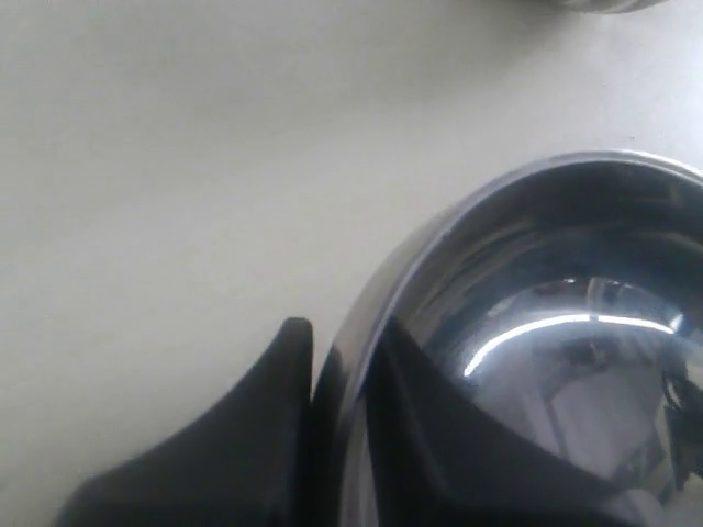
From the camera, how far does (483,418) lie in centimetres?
7.7

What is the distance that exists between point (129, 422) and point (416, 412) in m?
0.11

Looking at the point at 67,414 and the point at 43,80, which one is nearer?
the point at 67,414

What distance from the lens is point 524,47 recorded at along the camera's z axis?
23.7 centimetres

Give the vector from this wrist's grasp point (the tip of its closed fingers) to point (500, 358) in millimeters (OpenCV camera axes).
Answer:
(41, 2, 32)

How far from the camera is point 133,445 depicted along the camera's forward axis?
15.1 centimetres

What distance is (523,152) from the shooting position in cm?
21.8

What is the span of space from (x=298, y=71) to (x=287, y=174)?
0.141 feet

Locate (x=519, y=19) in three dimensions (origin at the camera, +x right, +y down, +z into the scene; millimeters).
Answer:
(75, -98, 242)

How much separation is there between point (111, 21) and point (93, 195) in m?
0.07

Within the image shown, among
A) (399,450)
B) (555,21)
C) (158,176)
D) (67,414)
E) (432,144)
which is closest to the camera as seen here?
(399,450)

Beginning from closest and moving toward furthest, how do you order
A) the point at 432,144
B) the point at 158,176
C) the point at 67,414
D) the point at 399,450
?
1. the point at 399,450
2. the point at 67,414
3. the point at 158,176
4. the point at 432,144

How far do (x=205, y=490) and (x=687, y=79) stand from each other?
0.28 metres

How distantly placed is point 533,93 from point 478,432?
0.19 meters

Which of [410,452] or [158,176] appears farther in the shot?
[158,176]

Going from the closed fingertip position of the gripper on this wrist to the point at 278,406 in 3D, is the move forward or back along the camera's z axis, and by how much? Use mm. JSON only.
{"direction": "back", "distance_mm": 40}

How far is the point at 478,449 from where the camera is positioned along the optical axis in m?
0.07

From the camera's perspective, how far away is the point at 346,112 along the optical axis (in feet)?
0.67

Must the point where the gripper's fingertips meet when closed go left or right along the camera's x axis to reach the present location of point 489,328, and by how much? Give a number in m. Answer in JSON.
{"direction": "right", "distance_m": 0.038}

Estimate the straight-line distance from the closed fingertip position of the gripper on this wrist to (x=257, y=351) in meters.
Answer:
0.06

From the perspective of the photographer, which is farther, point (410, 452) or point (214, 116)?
point (214, 116)

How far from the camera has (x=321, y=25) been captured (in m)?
0.21

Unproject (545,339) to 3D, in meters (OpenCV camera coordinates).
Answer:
(0.056, 0.029, 0.156)

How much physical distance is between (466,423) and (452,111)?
0.532ft

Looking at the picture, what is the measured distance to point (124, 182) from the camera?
0.568 feet

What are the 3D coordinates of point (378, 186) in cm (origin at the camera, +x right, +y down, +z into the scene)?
(1.1, -1.9, 19.7)

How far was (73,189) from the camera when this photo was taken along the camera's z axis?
16.9cm
